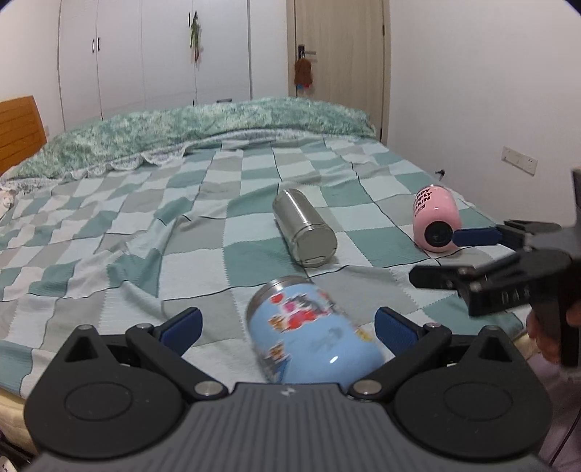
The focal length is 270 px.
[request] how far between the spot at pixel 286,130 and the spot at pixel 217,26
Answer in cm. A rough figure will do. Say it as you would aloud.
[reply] One hundred forty-nine centimetres.
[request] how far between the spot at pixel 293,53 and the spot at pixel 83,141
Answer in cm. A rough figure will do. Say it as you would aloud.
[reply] One hundred sixty-nine centimetres.
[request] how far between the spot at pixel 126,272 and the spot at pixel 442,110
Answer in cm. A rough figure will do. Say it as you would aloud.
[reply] Two hundred eight centimetres.
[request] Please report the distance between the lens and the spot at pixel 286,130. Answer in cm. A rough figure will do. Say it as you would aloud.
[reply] Ninety-eight centimetres.
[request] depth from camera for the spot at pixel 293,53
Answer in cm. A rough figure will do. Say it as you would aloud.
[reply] One hundred eighty centimetres.
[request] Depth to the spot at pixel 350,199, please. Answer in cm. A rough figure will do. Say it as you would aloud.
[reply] Fifty-six centimetres.
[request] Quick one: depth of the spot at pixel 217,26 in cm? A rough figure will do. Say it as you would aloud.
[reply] One hundred fifty-five centimetres.
